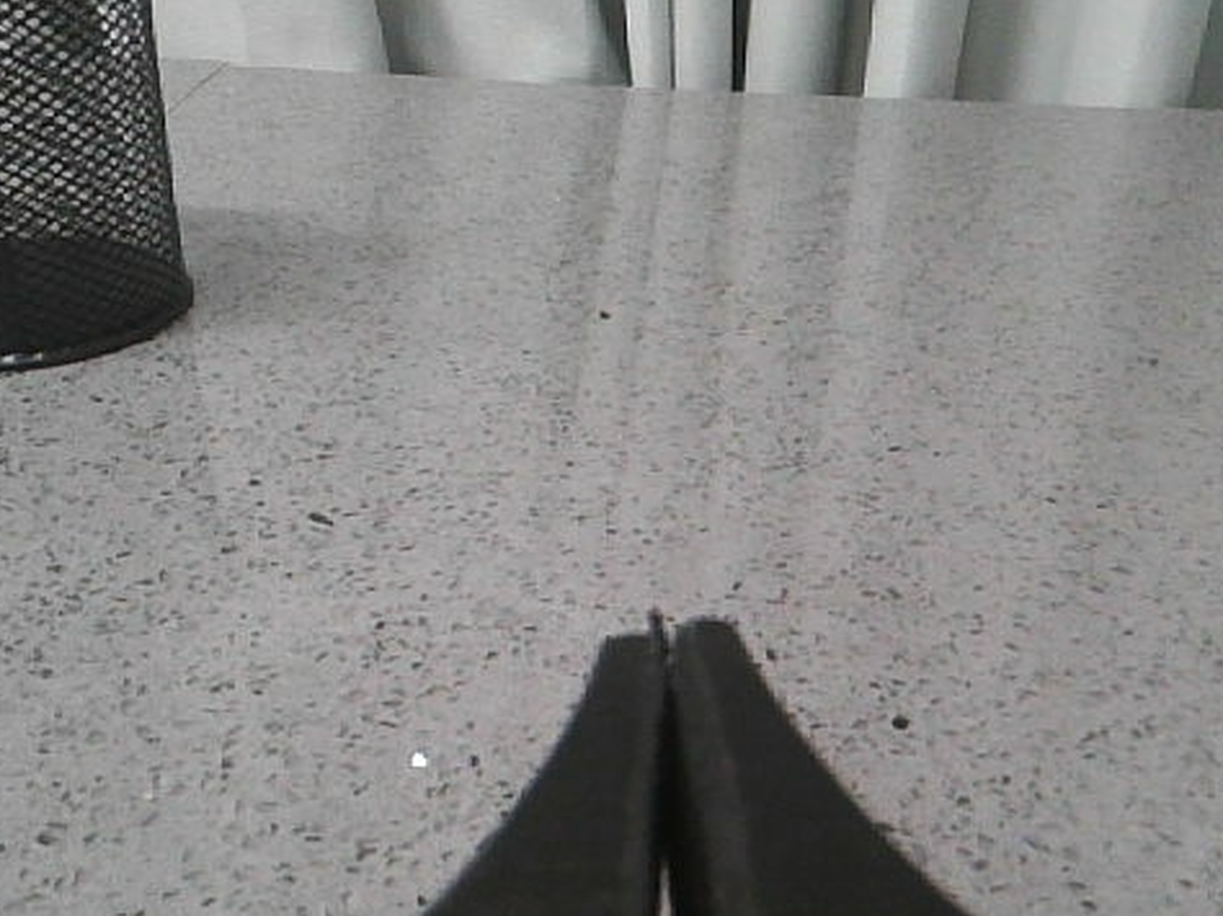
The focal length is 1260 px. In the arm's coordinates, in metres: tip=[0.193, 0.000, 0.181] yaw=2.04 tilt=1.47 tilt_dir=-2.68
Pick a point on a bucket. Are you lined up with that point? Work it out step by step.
Bucket: at (9, 135)
Going straight down, the gripper lands: below the picture
Error right in the picture ≈ -0.150 m
Error up in the picture ≈ 0.201 m
Picture right, in the arm's axes = (cos(yaw), sin(yaw)) = (cos(2.04), sin(2.04)) = (-0.452, 0.892)
Picture up, in the arm's axes = (-sin(yaw), cos(yaw)) = (-0.892, -0.452)
Move = error right × picture right + error up × picture up = -0.150 × (-0.452, 0.892) + 0.201 × (-0.892, -0.452) = (-0.111, -0.225) m
New position = tip + move = (0.193, 0.000) + (-0.111, -0.225) = (0.082, -0.225) m
Length of the move = √((-0.111)² + (-0.225)²) = 0.251 m
Lined up (within 0.02 m)? 0.251 ≥ 0.02, so no
